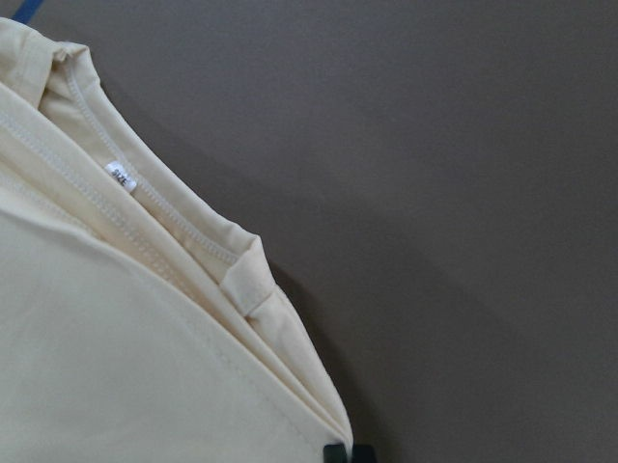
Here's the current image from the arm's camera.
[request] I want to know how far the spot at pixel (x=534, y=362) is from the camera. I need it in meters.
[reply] 0.189 meters
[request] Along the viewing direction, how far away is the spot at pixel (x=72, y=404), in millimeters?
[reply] 201 millimeters
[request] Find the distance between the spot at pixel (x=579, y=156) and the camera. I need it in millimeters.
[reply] 185 millimeters
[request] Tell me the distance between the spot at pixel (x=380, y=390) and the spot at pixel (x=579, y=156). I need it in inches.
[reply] 5.2 inches
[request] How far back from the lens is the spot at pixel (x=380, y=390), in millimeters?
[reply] 201 millimeters
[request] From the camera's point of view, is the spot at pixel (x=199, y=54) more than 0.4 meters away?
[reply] nope
